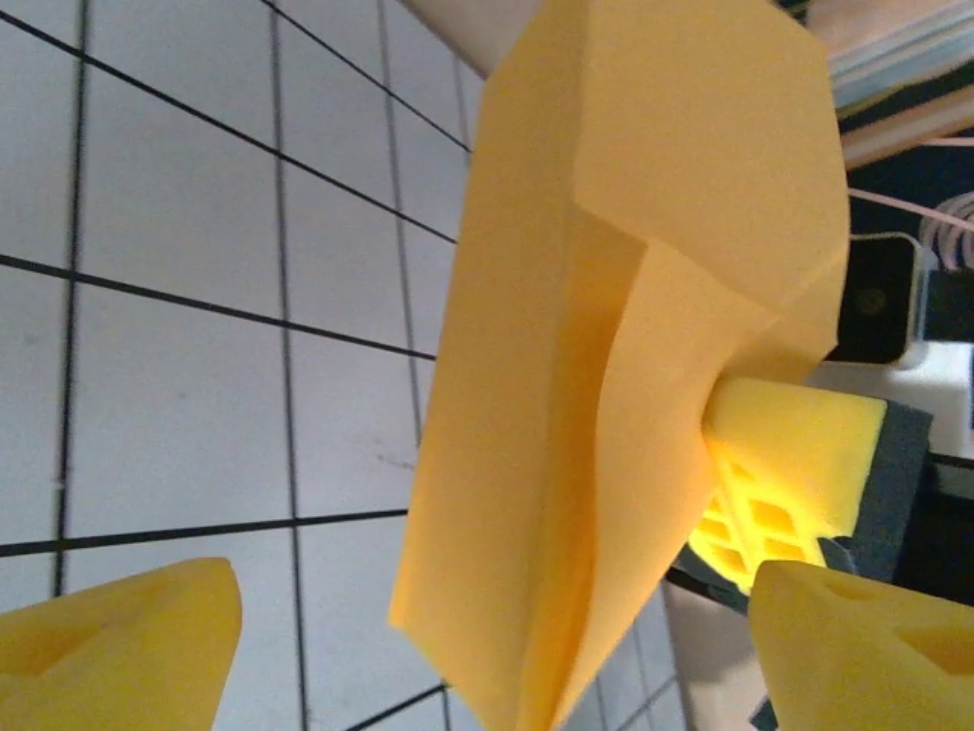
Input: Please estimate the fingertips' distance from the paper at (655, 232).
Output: 3.0 inches
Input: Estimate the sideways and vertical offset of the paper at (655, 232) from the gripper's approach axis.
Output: 1.3 inches right, 1.7 inches up
